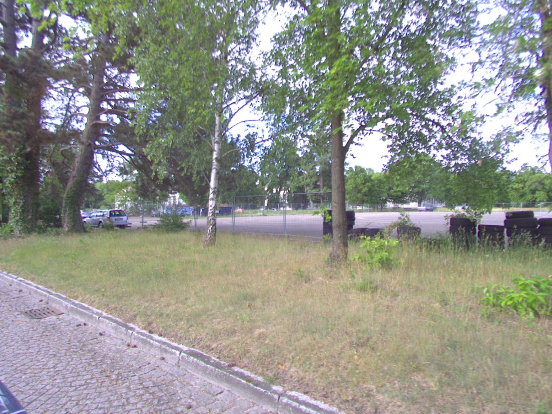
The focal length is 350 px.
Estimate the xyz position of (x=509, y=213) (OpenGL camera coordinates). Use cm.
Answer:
(524, -14, -804)

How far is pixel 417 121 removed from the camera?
700 cm

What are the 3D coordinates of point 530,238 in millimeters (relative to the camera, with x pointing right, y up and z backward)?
(5275, -627, -7451)

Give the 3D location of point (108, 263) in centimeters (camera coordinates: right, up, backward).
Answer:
(-379, -124, -797)

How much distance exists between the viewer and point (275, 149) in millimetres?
11561

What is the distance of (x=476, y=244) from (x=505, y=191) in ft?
4.97

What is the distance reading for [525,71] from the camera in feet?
8.35

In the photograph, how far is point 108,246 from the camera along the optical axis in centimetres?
1120

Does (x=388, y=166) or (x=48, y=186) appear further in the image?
(x=48, y=186)

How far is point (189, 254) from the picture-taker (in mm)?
8842

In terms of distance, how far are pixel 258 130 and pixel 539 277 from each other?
8.03m

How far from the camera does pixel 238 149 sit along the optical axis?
10461 millimetres

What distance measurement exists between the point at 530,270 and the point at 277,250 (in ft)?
18.2

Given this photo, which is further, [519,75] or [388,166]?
[388,166]

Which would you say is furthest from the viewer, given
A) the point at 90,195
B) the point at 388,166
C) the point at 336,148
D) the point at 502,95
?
the point at 90,195

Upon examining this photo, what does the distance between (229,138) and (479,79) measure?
34.7 feet

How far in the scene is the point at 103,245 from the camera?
11071 millimetres

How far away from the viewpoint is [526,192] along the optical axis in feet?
27.4

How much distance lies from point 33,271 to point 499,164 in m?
11.0

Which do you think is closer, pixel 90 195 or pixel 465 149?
pixel 465 149

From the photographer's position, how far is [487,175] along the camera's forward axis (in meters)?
7.41

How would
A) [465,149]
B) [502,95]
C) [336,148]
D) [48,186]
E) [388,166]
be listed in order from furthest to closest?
[48,186], [465,149], [388,166], [336,148], [502,95]

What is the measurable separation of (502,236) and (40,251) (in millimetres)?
11465
